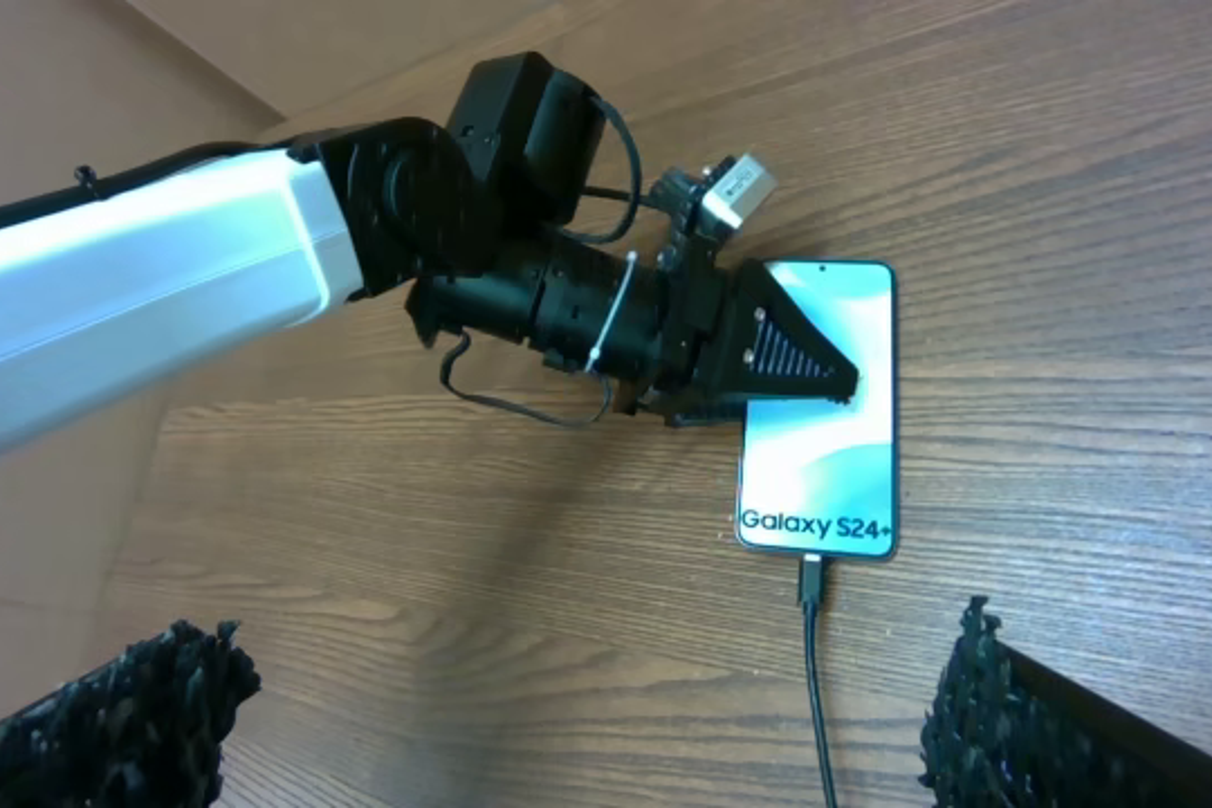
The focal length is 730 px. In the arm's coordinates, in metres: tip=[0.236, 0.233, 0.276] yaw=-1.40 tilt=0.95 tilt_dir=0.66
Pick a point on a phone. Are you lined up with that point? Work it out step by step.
Phone: at (820, 445)
Going straight down, the gripper lands at: (947, 683)
Gap right in the picture ≈ -0.043 m
Gap up in the picture ≈ 0.116 m
Picture right, in the arm's axes = (cos(yaw), sin(yaw)) = (cos(-1.40), sin(-1.40)) = (0.170, -0.985)
Picture up, in the arm's axes = (-sin(yaw), cos(yaw)) = (0.985, 0.170)
Move = gap right * picture right + gap up * picture up = -0.043 * (0.170, -0.985) + 0.116 * (0.985, 0.170) = (0.107, 0.062) m
Goal = tip + move = (0.236, 0.233) + (0.107, 0.062) = (0.343, 0.295) m
Distance to move = sqrt(0.107^2 + 0.062^2) = 0.124 m
Lined up (within 0.02 m)? 0.124 >= 0.02, so no
